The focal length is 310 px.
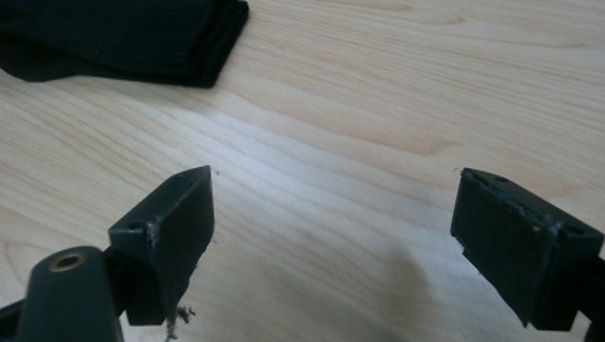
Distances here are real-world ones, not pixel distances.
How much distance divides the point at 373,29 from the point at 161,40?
124 mm

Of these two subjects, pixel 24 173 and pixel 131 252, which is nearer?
pixel 131 252

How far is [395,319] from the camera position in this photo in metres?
0.109

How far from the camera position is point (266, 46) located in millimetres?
188

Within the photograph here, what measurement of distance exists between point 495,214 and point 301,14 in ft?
0.576

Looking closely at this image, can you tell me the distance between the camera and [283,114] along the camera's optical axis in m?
0.159

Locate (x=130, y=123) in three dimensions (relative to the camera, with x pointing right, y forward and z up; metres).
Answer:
(-0.090, 0.162, 0.025)

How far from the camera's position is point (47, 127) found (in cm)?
16.3

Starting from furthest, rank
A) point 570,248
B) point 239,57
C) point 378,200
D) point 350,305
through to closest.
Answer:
point 239,57 → point 378,200 → point 350,305 → point 570,248

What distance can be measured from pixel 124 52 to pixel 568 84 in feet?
0.777

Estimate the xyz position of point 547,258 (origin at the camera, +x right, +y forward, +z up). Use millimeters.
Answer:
(51, 64, -18)

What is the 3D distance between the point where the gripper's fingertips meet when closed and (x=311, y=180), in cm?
2.7

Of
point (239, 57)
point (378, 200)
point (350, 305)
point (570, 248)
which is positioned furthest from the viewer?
point (239, 57)

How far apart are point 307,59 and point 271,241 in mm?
109

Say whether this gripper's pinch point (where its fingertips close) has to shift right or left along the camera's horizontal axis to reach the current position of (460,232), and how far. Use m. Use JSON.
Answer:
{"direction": "right", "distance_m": 0.038}

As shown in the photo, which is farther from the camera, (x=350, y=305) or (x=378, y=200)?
(x=378, y=200)

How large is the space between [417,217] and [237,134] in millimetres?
92

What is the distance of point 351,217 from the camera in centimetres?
12.9

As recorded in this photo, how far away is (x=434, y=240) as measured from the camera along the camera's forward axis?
0.123m

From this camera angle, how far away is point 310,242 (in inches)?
4.90

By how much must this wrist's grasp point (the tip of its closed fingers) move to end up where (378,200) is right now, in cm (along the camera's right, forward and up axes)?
(2.4, 2.0, -0.6)

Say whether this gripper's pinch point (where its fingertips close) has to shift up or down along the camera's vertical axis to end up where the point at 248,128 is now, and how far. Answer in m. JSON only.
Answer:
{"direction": "up", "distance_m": 0.027}

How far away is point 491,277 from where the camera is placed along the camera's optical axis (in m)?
0.080

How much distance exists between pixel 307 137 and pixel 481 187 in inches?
3.35

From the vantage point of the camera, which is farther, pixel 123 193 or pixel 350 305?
pixel 123 193

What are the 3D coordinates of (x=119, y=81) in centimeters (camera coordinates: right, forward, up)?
(-10.6, 17.9, 5.2)

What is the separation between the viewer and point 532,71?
16.6cm
